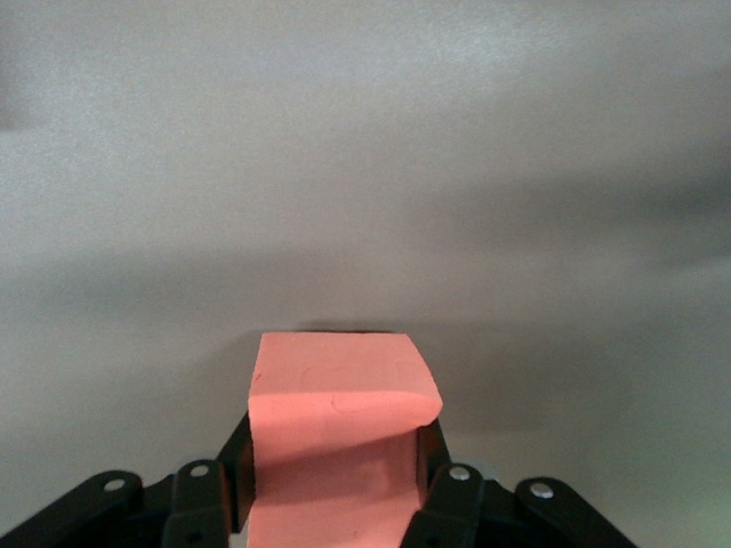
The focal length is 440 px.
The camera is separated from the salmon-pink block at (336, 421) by 135 mm.
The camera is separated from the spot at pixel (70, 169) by 183 mm.
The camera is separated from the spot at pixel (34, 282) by 194 mm.
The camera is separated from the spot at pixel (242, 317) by 204 mm.
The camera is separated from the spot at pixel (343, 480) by 140 mm.
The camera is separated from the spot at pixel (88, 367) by 205 mm.
